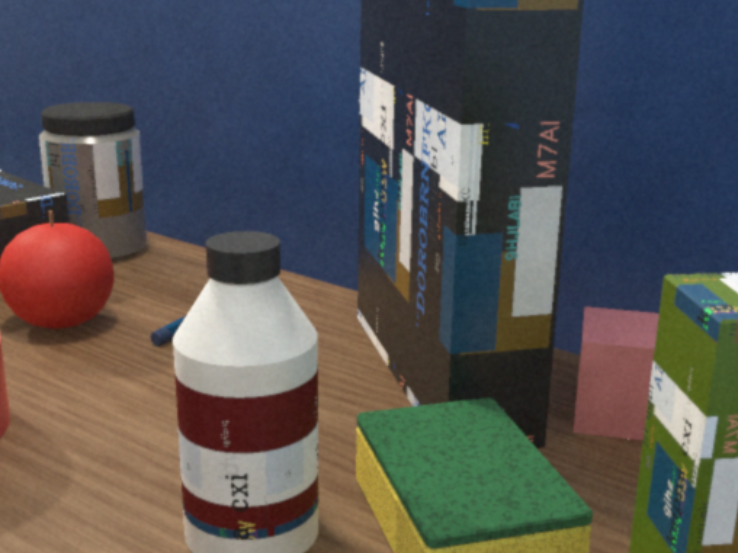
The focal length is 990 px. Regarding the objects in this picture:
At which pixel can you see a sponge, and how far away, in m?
[469,504], 0.403 m

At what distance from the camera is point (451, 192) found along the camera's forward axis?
0.474 meters

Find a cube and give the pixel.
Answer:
[615, 372]

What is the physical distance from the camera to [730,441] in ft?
0.906

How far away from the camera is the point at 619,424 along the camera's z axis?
1.750 ft

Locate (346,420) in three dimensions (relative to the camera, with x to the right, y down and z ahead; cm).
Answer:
(-1.3, 8.0, 55.1)

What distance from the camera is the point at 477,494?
41.1 cm

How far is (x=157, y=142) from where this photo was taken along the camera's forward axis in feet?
3.388

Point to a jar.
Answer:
(98,171)

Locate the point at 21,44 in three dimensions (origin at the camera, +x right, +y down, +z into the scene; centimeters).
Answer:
(-39.5, -26.4, 113.7)

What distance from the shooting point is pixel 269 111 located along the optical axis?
923 millimetres

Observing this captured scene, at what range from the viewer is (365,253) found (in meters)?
0.658

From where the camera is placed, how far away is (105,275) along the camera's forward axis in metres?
0.658
